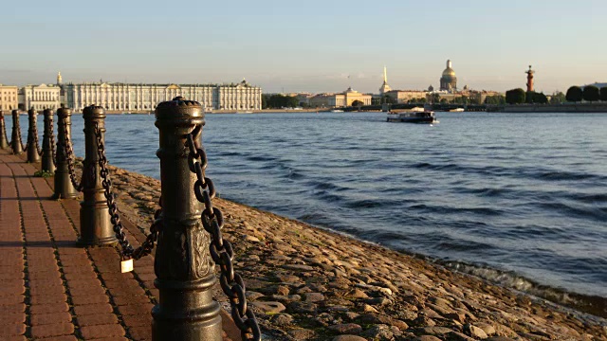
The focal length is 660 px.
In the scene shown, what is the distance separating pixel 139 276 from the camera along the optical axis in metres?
4.14

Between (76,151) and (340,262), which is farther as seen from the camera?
(76,151)

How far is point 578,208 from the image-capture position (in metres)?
12.7

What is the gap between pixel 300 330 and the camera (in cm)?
342

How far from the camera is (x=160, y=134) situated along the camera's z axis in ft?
7.16

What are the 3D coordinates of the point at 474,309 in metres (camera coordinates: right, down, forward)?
(1.29, 1.05, 4.99)

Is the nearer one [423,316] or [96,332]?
[96,332]

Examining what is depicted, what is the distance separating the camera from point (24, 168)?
37.6ft

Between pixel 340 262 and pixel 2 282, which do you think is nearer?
pixel 2 282

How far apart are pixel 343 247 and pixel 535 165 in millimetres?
15213

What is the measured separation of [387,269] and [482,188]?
373 inches

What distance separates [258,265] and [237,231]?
1635mm

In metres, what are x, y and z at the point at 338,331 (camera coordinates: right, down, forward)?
(0.18, 0.84, 3.48)

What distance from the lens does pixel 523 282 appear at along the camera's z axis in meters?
7.39

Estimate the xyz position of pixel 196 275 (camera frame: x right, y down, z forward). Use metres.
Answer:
(-0.35, 0.35, 2.20)

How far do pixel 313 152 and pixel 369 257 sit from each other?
21834 mm

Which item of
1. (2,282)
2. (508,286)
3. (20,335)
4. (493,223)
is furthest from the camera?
(493,223)

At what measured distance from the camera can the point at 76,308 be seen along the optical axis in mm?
3488

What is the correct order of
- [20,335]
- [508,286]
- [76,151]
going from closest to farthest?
[20,335] → [508,286] → [76,151]

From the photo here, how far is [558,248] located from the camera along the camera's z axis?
9.19 meters

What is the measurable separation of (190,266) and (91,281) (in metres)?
2.08

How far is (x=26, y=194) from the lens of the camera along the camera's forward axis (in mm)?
7926

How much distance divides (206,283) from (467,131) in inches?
2056
